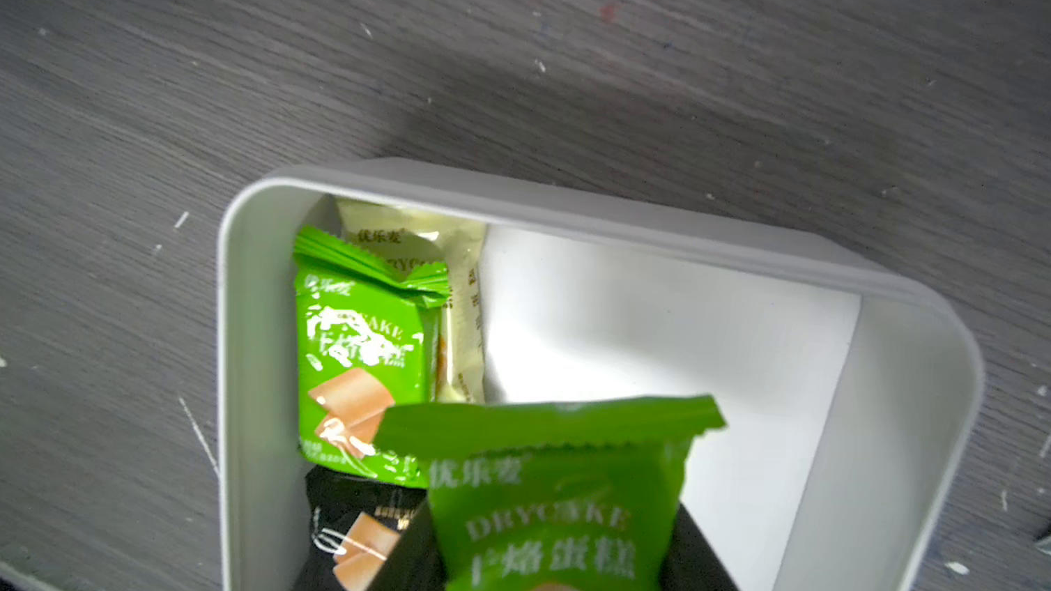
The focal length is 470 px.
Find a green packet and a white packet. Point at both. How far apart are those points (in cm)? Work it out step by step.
Green packet: pixel (369, 313), depth ≈ 14.0 cm
White packet: pixel (411, 235), depth ≈ 14.9 cm
Difference in the image plane ≈ 2.4 cm
Depth difference = 14.9 - 14.0 = 0.9 cm
Straight-line distance = sqrt(difference in the image plane^2 + depth difference^2) = sqrt(2.4^2 + 0.9^2) = 2.6 cm
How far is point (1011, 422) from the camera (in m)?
0.16
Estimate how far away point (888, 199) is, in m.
0.15
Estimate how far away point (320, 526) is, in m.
0.16
